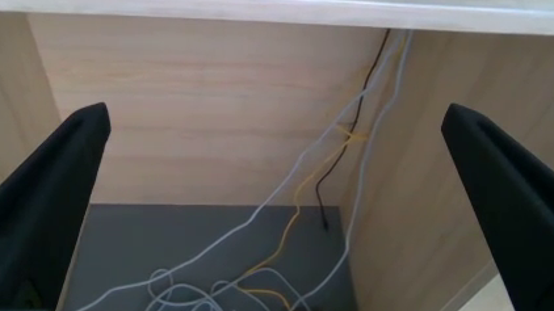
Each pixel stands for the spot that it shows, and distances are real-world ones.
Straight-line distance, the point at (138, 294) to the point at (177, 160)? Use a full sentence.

Measured in 3D, the distance from the point at (138, 294) to the point at (177, 160) is 13.7 in.

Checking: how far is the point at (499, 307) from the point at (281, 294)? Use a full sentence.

Measured point to point, the point at (499, 307) and the point at (281, 294) are 21.2 in apart.

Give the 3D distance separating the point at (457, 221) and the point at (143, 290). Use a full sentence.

From the point at (457, 221) to the point at (143, 290) it is 30.1 in.

